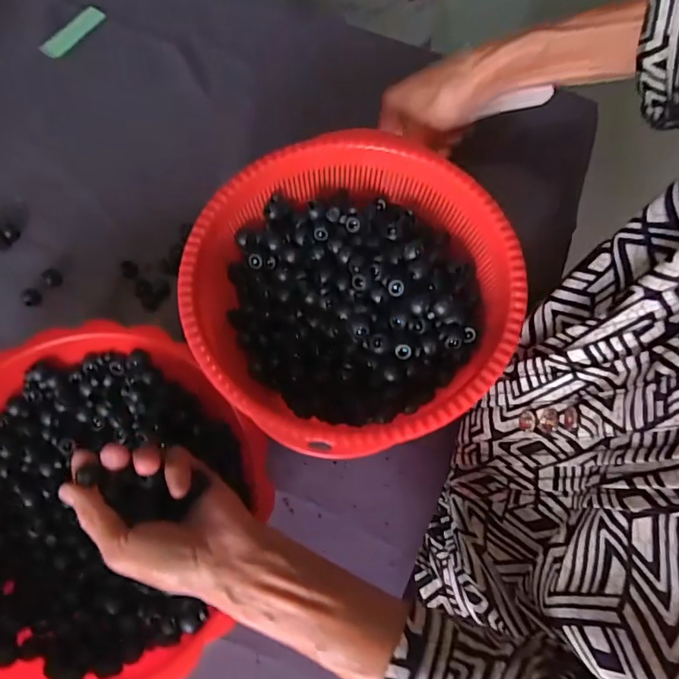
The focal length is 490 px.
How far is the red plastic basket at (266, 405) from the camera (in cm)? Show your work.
Opposite edges: (176, 295), (527, 295)
Actual size ~ 26.7 cm
Size in the image = 527 - 176 = 351 px
Distance from the camera = focal length * actual size / size in the image = 490 * 26.7 / 351 = 37.3 cm
